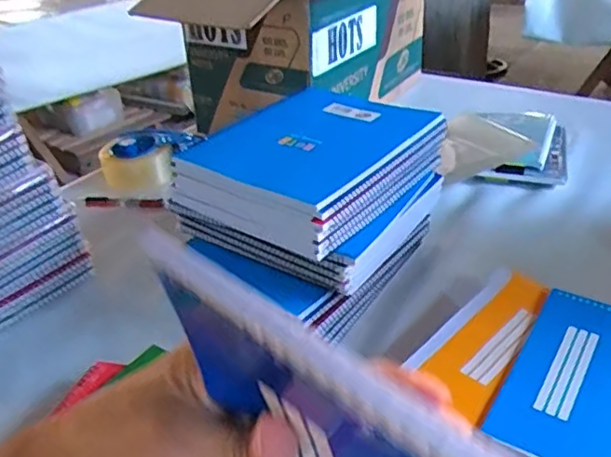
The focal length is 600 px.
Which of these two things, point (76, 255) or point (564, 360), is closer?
point (564, 360)

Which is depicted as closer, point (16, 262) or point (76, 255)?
point (16, 262)

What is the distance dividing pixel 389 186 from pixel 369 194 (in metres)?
0.043

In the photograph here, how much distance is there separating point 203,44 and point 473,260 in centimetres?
62.1

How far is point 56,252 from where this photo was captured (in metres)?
0.728

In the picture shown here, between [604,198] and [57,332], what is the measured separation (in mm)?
788

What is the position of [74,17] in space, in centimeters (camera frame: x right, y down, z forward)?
(-85.3, -77.9, 220.1)

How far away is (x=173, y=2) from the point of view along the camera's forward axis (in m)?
1.018

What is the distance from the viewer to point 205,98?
1154mm

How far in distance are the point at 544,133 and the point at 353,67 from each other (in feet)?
1.175

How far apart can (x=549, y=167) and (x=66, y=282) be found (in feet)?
2.449

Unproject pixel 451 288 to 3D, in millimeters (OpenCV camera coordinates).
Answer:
(176, 73, 721)

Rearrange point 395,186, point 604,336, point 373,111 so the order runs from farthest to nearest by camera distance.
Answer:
point 373,111, point 395,186, point 604,336

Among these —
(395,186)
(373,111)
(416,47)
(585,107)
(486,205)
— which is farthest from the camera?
(416,47)

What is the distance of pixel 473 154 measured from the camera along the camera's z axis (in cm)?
93.2

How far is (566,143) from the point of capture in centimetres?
104.0

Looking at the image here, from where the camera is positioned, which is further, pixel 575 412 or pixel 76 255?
pixel 76 255

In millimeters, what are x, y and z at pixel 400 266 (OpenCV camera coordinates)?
(120, 48, 752)

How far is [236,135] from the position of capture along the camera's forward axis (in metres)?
0.696

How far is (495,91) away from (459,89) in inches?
2.86

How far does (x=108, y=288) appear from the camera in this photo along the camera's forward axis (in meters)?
0.819

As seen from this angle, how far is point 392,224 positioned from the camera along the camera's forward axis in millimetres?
656

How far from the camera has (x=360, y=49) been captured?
3.558 ft
